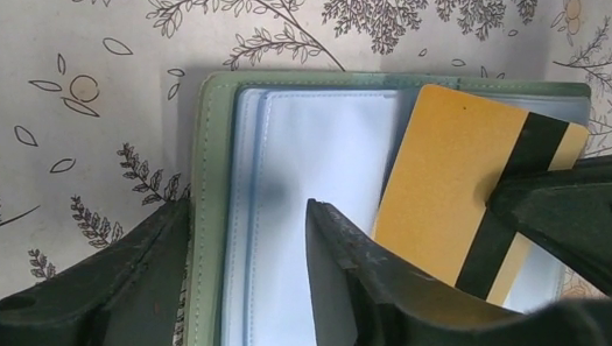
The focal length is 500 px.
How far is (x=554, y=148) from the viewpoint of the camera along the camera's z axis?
0.168m

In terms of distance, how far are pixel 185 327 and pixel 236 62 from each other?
84mm

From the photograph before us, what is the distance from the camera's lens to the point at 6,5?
4.42 inches

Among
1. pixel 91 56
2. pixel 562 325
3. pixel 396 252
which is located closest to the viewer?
pixel 562 325

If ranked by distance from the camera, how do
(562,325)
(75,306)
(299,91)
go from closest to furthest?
(562,325), (75,306), (299,91)

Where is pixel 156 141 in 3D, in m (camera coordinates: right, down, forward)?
(-0.043, -0.009, 0.141)

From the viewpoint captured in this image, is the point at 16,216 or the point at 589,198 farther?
the point at 589,198

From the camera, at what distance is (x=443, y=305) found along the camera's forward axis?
0.251ft

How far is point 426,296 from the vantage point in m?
0.081

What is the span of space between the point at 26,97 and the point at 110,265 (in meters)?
0.058

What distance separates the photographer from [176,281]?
4.59 inches

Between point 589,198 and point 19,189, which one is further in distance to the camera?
point 589,198

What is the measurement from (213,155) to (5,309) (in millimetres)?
80

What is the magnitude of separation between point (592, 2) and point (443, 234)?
14.0cm

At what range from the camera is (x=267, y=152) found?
0.149 m

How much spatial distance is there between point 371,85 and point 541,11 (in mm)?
100

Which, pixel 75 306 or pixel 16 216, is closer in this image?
pixel 75 306

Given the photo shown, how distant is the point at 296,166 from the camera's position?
0.157m

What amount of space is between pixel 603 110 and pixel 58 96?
0.252 m

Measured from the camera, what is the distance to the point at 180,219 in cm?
12.6

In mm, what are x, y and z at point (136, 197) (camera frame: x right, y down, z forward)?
(-49, 7, 141)

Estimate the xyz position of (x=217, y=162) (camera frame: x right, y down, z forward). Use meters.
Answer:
(-0.026, -0.003, 0.145)

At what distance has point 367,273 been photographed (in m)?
0.091
